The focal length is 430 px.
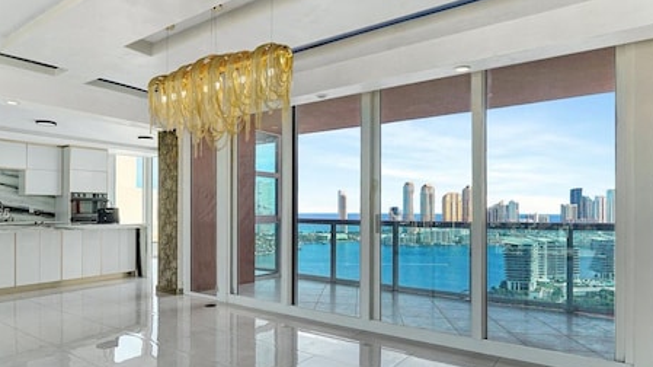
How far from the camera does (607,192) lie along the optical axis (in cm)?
343

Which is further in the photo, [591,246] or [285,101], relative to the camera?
[591,246]

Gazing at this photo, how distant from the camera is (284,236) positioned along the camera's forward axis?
5003 millimetres

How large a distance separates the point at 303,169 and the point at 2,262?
179 inches

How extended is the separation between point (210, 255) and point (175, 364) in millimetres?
2794

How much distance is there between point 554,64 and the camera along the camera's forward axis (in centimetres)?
368

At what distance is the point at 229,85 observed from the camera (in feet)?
8.92

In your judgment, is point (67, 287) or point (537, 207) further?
point (67, 287)

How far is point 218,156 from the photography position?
5676 millimetres

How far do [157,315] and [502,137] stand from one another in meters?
4.07

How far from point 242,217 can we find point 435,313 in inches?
106

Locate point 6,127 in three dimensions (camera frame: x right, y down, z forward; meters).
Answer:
(-4.91, -0.86, 6.21)

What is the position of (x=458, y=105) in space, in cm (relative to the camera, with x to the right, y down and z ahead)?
(117, -69, 403)

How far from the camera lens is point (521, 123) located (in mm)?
3763

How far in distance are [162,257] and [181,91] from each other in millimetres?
3973

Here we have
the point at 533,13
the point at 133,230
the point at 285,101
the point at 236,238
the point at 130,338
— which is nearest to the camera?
the point at 285,101

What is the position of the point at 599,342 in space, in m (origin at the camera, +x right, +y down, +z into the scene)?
(2.09, 1.23, 3.40)

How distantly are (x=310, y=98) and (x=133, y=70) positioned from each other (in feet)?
5.90

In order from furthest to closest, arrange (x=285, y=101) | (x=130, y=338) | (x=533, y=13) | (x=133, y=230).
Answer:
1. (x=133, y=230)
2. (x=130, y=338)
3. (x=533, y=13)
4. (x=285, y=101)

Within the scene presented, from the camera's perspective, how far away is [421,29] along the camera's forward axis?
138 inches

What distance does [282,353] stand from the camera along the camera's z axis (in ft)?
11.9

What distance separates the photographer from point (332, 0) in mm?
2916

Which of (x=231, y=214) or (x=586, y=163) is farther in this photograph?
(x=231, y=214)
